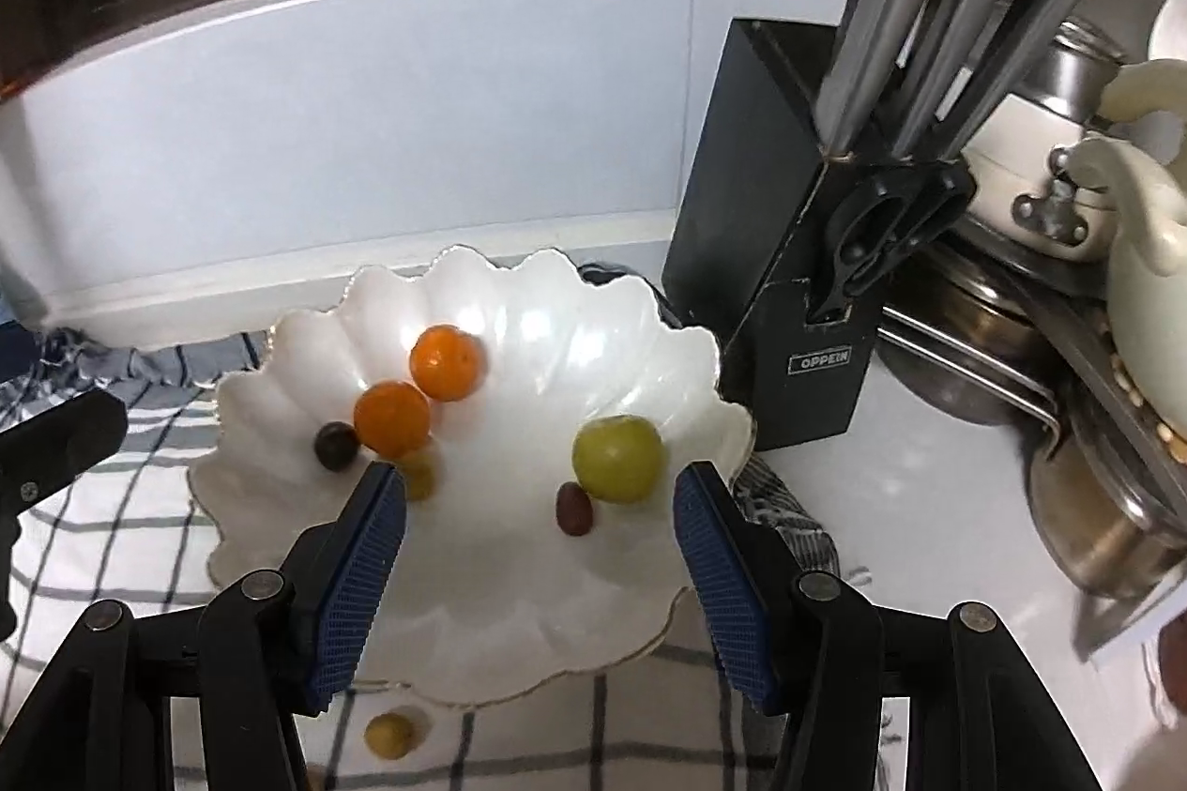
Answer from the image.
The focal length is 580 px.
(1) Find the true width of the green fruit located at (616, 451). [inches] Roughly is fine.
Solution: 2 inches.
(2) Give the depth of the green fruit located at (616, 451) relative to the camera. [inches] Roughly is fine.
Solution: 11 inches.
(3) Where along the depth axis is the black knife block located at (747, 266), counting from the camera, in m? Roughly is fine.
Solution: 0.27 metres.
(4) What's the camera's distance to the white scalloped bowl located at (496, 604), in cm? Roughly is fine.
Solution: 26 centimetres.
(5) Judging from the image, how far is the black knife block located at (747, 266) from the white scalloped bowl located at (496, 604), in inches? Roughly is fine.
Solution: 8 inches.
